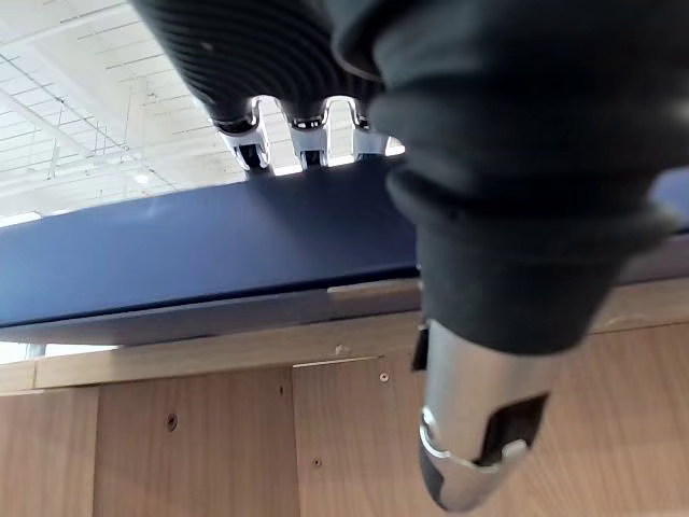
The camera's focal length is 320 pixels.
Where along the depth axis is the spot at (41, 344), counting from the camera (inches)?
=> ~5.2 inches
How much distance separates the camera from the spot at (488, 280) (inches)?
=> ~2.3 inches
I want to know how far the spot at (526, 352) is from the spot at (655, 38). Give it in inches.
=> ~2.0 inches
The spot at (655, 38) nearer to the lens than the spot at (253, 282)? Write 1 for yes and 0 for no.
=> 1
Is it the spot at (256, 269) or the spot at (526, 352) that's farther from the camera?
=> the spot at (256, 269)
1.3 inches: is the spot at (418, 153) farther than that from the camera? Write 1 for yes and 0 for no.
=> 1
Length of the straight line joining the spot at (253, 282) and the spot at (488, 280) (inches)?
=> ~2.4 inches
